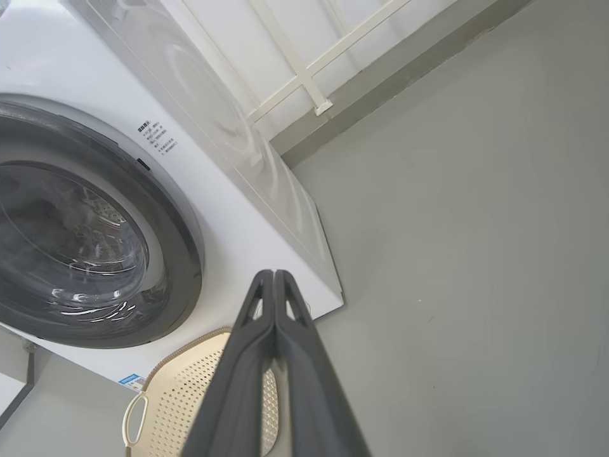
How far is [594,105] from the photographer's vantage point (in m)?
0.627

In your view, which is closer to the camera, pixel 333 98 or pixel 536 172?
pixel 536 172

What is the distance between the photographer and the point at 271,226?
48.3cm

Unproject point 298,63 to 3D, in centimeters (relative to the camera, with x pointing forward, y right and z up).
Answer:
(108.9, -2.1, 58.0)

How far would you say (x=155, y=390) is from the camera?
0.619 m

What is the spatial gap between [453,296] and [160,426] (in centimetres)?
60.4

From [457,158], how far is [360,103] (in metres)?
0.532

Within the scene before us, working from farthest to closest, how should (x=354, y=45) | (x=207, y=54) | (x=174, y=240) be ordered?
(x=354, y=45), (x=207, y=54), (x=174, y=240)

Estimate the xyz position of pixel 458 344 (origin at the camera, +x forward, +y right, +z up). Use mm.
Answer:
(478, 221, -168)

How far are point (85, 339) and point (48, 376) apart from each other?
1073 mm

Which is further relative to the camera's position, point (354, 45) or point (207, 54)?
point (354, 45)

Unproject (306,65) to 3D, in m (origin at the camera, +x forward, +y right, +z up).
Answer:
(1.129, 0.006, 0.592)

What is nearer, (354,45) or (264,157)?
(264,157)

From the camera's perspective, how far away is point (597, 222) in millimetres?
485

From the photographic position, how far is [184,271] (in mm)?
452

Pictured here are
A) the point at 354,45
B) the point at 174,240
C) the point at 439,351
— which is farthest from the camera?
the point at 354,45

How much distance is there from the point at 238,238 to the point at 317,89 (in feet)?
2.807

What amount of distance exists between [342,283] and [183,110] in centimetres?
46.3

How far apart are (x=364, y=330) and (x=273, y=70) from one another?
0.954 m

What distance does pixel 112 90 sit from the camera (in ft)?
1.108

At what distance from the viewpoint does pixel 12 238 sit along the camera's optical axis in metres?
0.478

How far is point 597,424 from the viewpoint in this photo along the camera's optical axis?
34.3 centimetres

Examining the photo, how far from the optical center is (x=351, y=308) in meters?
0.626
